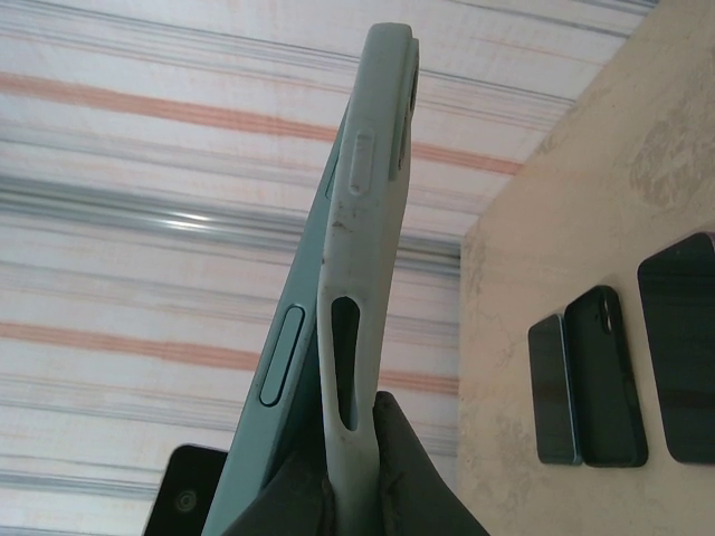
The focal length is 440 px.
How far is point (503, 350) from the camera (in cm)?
60.0
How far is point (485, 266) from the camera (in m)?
0.710
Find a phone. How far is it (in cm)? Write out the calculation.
Position in the image: (556, 440)
Edges: (542, 320), (560, 464)
Span in the image = √((560 − 542)² + (464 − 320)²) = 145 px
Actual span ≈ 14.6 cm
Distance from the camera = focal length × actual span ÷ span in the image = 440 × 14.6 ÷ 145 = 44.3 cm
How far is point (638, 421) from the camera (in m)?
0.337
